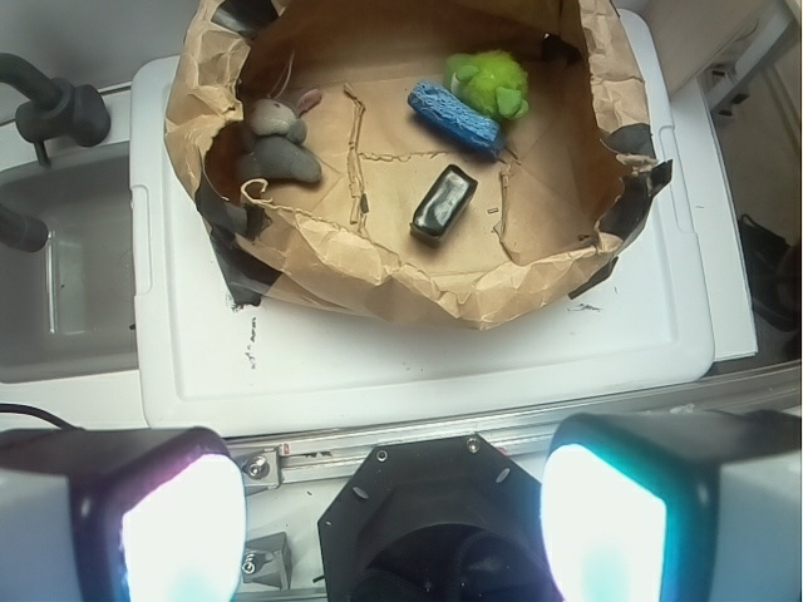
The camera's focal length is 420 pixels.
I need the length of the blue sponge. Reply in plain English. My estimate is 7.3 centimetres.
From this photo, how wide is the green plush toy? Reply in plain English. Around 5.0 centimetres, I'd say.
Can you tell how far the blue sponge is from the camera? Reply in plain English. Approximately 28.1 centimetres.
